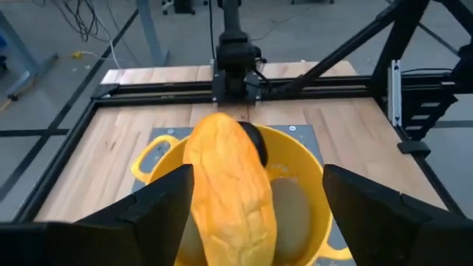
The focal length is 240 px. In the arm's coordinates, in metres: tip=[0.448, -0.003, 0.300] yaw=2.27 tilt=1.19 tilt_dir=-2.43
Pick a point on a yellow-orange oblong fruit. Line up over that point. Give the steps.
Yellow-orange oblong fruit: at (230, 185)
Going straight down, the gripper lands at: (258, 222)
Offset right in the picture ≈ -0.016 m
Offset up in the picture ≈ 0.019 m
Picture right, in the arm's axes = (cos(yaw), sin(yaw)) = (cos(2.27), sin(2.27)) = (-0.644, 0.765)
Picture up, in the arm's axes = (-sin(yaw), cos(yaw)) = (-0.765, -0.644)
Move = offset right × picture right + offset up × picture up = -0.016 × (-0.644, 0.765) + 0.019 × (-0.765, -0.644) = (-0.004, -0.024) m
Target = tip + move = (0.448, -0.003) + (-0.004, -0.024) = (0.444, -0.027) m
Length of the move = √((-0.004)² + (-0.024)²) = 0.024 m
Lined up before moving (within 0.02 m)? 0.024 ≥ 0.02, so no
